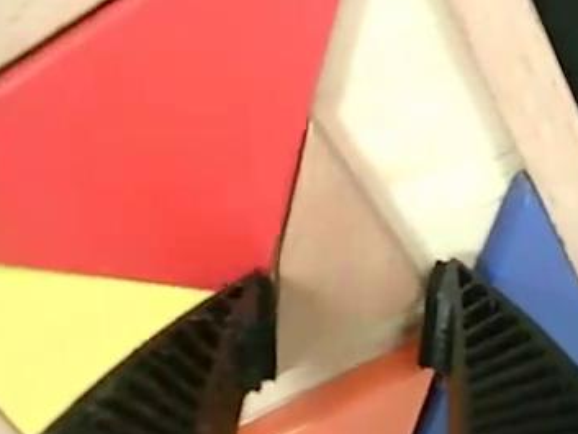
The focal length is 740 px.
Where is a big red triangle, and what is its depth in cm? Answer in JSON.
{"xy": [130, 154], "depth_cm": 11.6}
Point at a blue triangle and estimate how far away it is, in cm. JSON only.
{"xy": [523, 261], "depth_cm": 12.4}
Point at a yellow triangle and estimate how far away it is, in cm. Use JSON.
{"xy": [31, 334], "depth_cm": 13.1}
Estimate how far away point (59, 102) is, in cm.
11.1
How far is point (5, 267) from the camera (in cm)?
12.5
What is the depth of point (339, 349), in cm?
13.6
